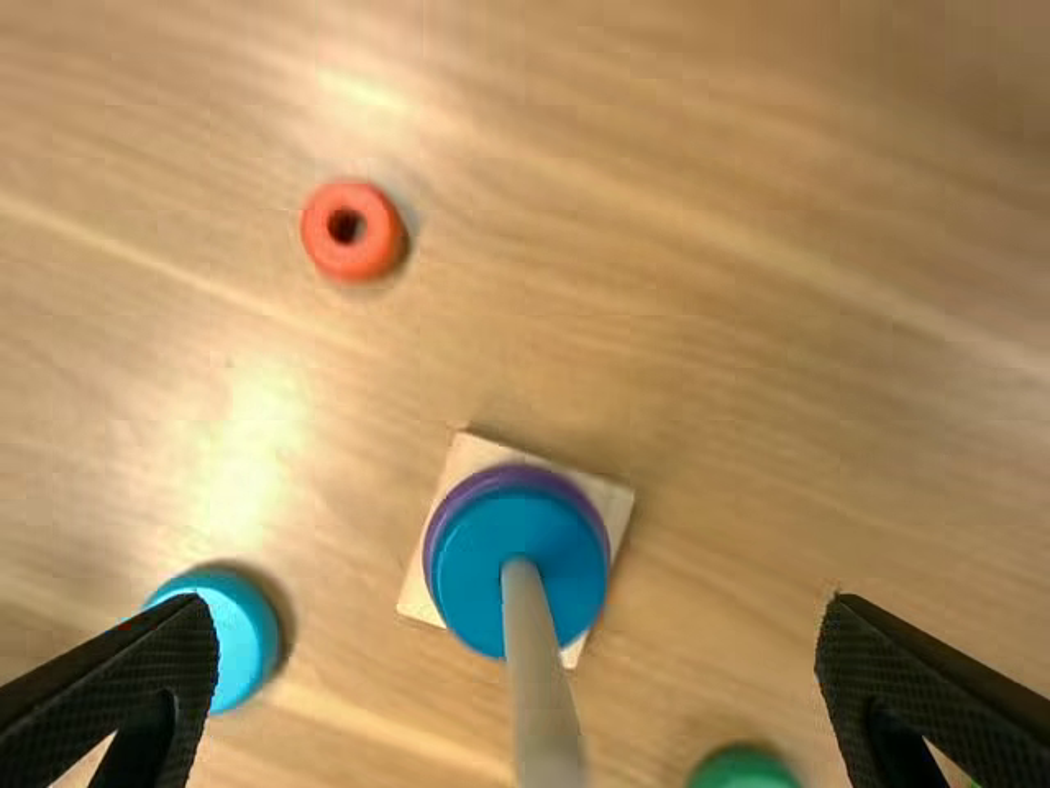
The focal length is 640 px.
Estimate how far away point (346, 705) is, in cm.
29.7
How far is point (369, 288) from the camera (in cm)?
29.5
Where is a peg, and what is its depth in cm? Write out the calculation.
Location: (537, 673)
Endpoints: (508, 677), (564, 672)
Size in the image = sqrt((564 - 508)^2 + (677 - 672)^2) = 56 px
True size: about 1.3 cm
Depth = focal length * true size / size in the image = 640 * 1.3 / 56 = 14.9 cm
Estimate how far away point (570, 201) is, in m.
0.297
